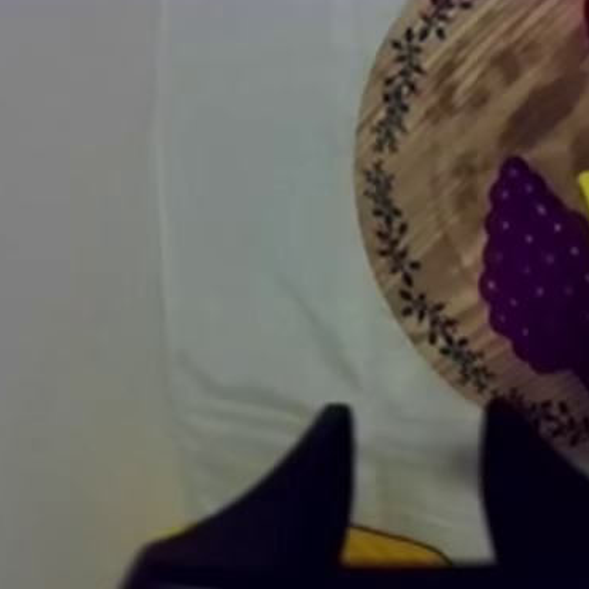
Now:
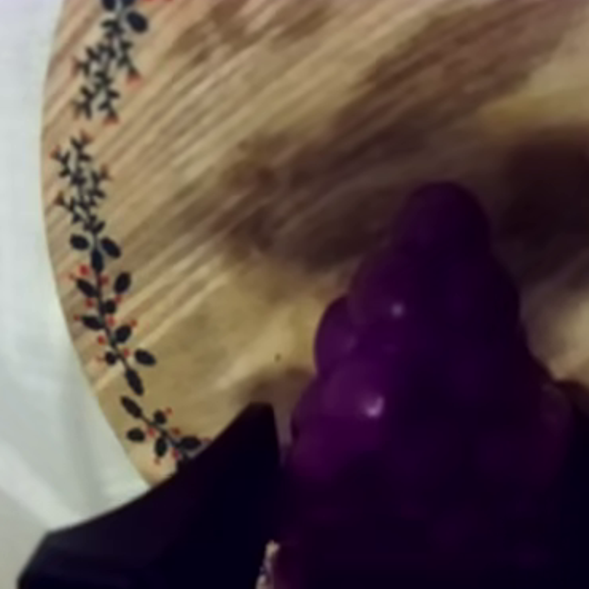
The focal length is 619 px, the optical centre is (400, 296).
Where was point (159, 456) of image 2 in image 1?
[420, 320]
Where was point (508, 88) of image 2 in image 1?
[566, 114]
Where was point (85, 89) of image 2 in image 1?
[378, 139]
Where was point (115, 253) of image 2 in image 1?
[399, 214]
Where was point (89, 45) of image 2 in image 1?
[379, 119]
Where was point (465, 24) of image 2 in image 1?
[544, 92]
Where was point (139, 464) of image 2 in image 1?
[408, 329]
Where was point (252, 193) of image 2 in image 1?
[465, 177]
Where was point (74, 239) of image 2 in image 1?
[374, 211]
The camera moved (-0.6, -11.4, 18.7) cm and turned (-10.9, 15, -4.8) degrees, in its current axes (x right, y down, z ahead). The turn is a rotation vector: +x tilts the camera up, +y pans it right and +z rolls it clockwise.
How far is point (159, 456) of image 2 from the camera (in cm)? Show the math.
Same point in image 1: (420, 320)
Lens distortion: too large to triangulate
Depth by eye ≈ 18.8 cm
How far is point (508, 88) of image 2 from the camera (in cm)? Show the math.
Same point in image 1: (566, 114)
Lens distortion: too large to triangulate
Depth by eye ≈ 13.7 cm
